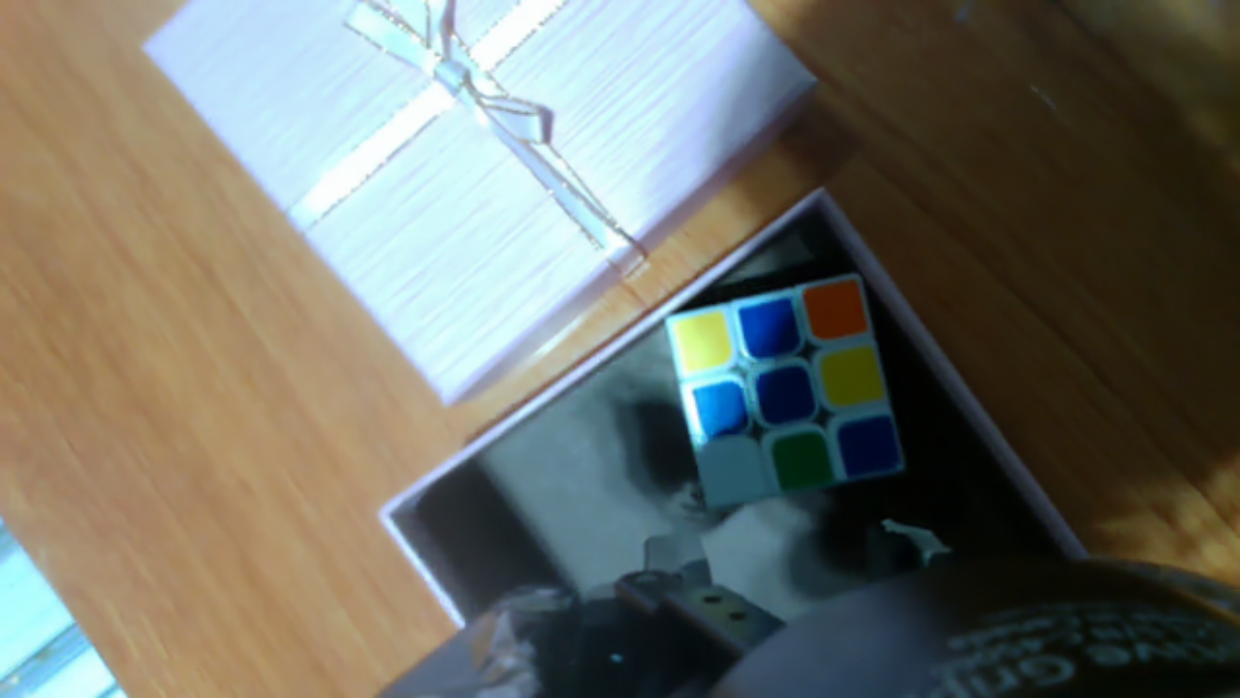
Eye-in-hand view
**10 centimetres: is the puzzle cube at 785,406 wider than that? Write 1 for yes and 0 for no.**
0

